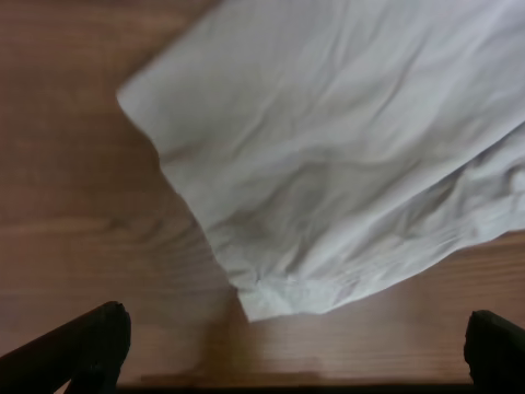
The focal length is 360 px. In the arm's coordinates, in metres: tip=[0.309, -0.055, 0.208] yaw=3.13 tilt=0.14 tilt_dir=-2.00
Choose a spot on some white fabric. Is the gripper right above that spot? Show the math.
White fabric: at (377, 131)
Going straight down, the gripper lands at: (285, 156)
Gap right in the image ≈ 0.076 m
Gap up in the image ≈ 0.021 m
Image right, in the arm's axes = (cos(yaw), sin(yaw)) = (cos(3.13), sin(3.13)) = (-1.000, 0.012)
Image up, in the arm's axes = (-sin(yaw), cos(yaw)) = (-0.012, -1.000)
Move = gap right × image right + gap up × image up = 0.076 × (-1.000, 0.012) + 0.021 × (-0.012, -1.000) = (-0.076, -0.020) m
New position = tip + move = (0.309, -0.055) + (-0.076, -0.020) = (0.233, -0.075) m
Length of the move = √((-0.076)² + (-0.020)²) = 0.079 m
Lined up (within 0.02 m)? 0.079 ≥ 0.02, so no
